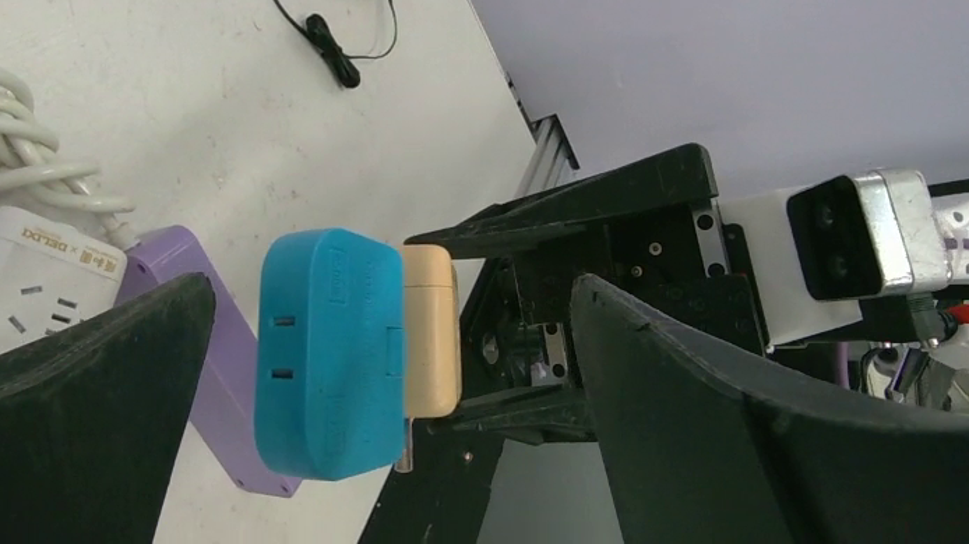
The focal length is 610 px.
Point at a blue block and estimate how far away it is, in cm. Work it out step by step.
Pixel: (328, 419)
Endpoints: (329, 229), (329, 479)
Size in pixels = 479 - 229 = 250 px
Real size ≈ 6.2 cm
Depth = focal length × real size / size in pixels = 610 × 6.2 / 250 = 15.1 cm
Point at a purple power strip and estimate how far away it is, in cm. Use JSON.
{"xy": [168, 257], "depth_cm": 28.6}
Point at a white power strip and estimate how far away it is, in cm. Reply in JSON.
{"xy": [24, 278], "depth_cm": 23.0}
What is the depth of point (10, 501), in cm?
7.5
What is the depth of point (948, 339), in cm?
20.1
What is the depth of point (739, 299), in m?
0.229
